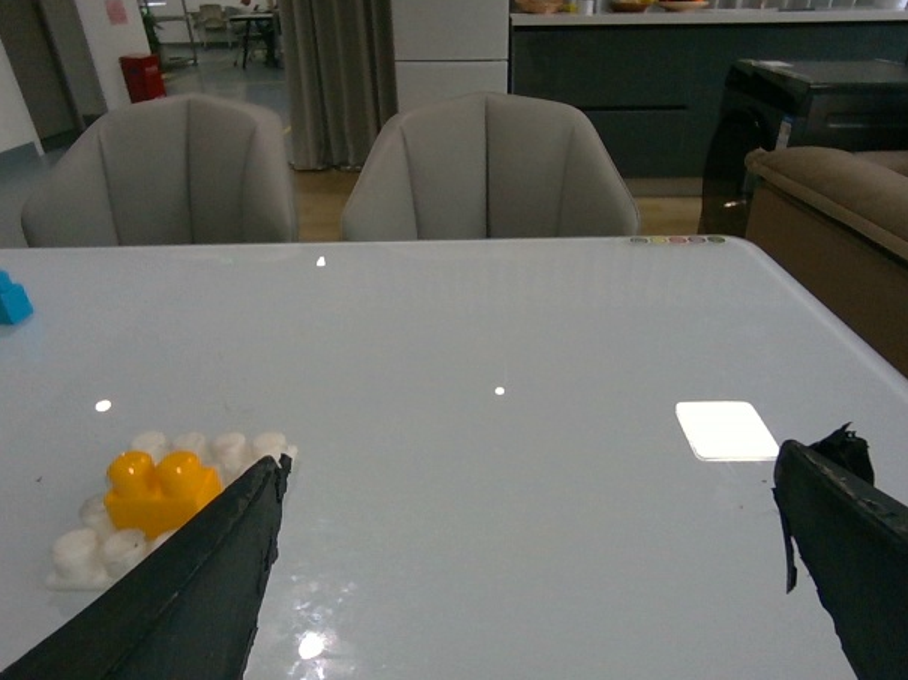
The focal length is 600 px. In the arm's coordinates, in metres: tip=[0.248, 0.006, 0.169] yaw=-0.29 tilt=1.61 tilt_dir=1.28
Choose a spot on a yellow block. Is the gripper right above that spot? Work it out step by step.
Yellow block: pixel (156, 491)
Where the gripper would land: below the picture
Offset right in the picture ≈ -0.204 m
Offset up in the picture ≈ 0.206 m
Picture right, in the arm's axes = (cos(yaw), sin(yaw)) = (cos(-0.29), sin(-0.29)) = (0.958, -0.286)
Picture up, in the arm's axes = (-sin(yaw), cos(yaw)) = (0.286, 0.958)
Move = offset right * picture right + offset up * picture up = -0.204 * (0.958, -0.286) + 0.206 * (0.286, 0.958) = (-0.137, 0.256) m
Goal = tip + move = (0.248, 0.006) + (-0.137, 0.256) = (0.111, 0.262) m
Length of the move = sqrt((-0.137)^2 + 0.256^2) = 0.290 m
Lined up (within 0.02 m)? 0.290 >= 0.02, so no
